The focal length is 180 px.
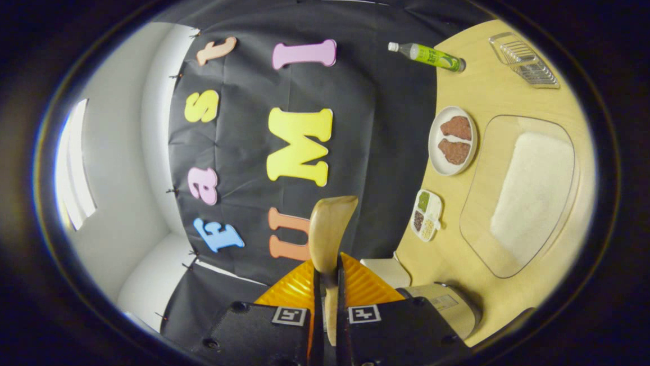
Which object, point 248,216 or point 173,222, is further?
point 173,222

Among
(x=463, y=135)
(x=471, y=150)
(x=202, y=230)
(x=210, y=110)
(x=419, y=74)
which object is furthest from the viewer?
(x=202, y=230)

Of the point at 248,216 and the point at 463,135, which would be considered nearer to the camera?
the point at 463,135

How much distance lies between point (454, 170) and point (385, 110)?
1.269 feet

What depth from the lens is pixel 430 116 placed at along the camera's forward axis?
0.608m

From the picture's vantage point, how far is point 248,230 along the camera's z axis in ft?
2.721

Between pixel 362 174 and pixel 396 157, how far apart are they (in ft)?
0.542

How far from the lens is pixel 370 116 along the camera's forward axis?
65.6cm

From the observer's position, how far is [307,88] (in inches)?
25.87

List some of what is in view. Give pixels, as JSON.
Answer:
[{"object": "rice container", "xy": [526, 194]}]

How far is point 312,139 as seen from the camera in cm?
74.8

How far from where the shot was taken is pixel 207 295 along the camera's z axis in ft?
2.597

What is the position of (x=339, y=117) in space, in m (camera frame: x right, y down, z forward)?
(0.057, -0.301, 0.682)

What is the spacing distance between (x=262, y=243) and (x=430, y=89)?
1.125m

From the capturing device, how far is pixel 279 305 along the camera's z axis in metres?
0.066

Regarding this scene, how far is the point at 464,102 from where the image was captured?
34.8 centimetres

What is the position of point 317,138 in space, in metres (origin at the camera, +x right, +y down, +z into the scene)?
(-0.033, -0.212, 0.738)

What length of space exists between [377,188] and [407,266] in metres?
0.385
